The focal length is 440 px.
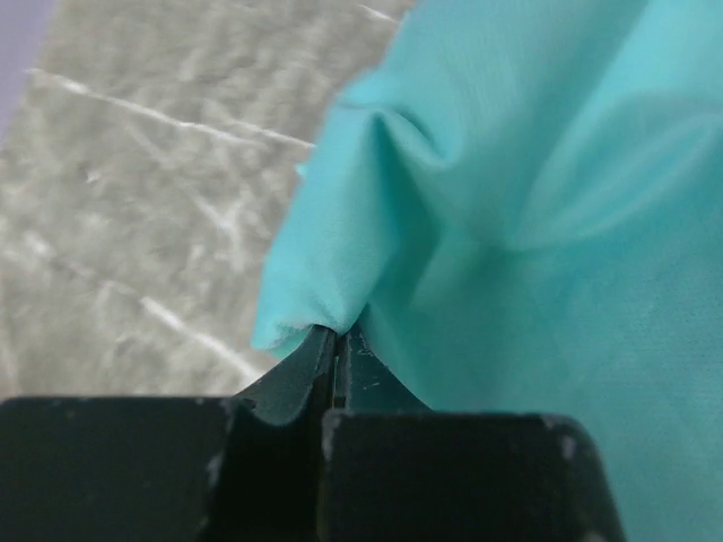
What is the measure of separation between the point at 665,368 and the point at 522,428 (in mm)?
140

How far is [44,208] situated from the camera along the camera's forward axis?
0.273m

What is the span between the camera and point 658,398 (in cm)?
14.2

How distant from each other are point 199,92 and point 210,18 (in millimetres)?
39

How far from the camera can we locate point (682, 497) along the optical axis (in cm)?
13.9

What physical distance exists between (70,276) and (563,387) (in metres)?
0.270

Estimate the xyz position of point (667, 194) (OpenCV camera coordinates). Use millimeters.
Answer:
(99, -25, 140)

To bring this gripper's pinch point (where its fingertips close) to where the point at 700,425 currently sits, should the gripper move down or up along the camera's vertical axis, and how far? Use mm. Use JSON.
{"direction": "down", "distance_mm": 30}

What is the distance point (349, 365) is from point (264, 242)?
0.126m

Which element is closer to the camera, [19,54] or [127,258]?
[127,258]

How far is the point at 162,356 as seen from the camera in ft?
0.766

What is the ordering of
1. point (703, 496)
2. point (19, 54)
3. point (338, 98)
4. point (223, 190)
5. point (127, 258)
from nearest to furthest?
point (703, 496), point (338, 98), point (223, 190), point (127, 258), point (19, 54)

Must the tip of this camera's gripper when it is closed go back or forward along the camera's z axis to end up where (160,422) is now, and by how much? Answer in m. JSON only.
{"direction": "back", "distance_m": 0.116}

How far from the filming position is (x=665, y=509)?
0.140m

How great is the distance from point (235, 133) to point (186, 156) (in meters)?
0.032

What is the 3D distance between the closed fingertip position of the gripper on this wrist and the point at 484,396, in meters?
0.058

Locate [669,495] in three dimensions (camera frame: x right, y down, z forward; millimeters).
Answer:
(99, 71, 140)

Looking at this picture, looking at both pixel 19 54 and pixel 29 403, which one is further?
pixel 19 54

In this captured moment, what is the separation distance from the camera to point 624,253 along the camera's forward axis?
148 millimetres

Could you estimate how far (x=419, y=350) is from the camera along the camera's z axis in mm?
165

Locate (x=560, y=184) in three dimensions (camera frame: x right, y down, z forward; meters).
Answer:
(0.068, -0.030, 0.149)

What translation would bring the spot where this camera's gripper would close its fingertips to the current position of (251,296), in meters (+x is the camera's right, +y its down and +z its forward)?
(-0.046, -0.007, 0.064)

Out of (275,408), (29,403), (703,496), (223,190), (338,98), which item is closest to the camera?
(29,403)

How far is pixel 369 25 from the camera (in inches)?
7.69

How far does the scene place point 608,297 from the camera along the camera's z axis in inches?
5.91

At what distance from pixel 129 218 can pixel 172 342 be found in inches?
2.96

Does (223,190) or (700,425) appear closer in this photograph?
(700,425)
